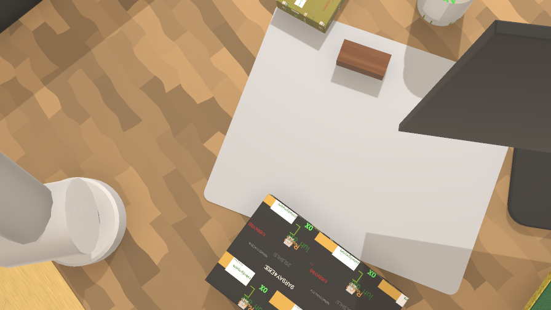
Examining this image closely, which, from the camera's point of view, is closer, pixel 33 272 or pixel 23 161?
pixel 23 161

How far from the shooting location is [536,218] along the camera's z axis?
26.91 inches

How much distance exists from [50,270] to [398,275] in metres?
1.073

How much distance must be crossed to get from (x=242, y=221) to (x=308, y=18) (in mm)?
285

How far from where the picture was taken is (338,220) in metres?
0.712

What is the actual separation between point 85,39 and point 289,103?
30.6 centimetres

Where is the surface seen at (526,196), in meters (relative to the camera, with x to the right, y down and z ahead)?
(0.319, 0.053, 0.687)

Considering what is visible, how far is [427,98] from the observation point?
1.484 feet

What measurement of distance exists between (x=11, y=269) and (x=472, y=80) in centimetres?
141.7

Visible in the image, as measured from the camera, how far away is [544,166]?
2.261ft

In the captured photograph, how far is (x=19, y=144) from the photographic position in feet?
2.492

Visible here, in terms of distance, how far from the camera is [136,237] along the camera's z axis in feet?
2.403

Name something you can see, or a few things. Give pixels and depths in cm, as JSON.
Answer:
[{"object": "block", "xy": [363, 59], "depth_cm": 70.8}, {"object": "box", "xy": [296, 268], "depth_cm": 64.6}]

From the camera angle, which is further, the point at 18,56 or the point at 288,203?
the point at 18,56

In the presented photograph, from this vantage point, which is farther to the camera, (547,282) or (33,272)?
(33,272)

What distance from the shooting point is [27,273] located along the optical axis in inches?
56.91

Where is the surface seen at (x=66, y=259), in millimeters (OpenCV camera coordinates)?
(-271, 136, 701)

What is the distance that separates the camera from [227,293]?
649 mm
